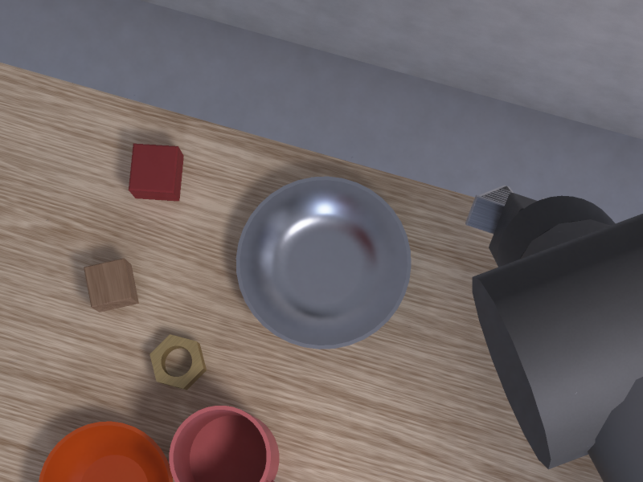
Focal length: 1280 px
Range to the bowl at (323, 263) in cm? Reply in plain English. 103.7 centimeters from the camera.
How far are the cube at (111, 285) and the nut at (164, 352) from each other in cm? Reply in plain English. Approximately 6.7 centimeters.
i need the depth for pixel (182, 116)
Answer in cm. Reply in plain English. Looks like 106.8 centimeters.
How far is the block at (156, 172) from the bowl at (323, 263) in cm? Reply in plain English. Best guess: 15.3 centimeters.
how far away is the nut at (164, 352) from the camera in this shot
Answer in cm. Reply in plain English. Its depth is about 101.3 centimeters.
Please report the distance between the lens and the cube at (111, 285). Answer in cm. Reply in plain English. The cube at (111, 285) sits about 101.1 centimeters away.
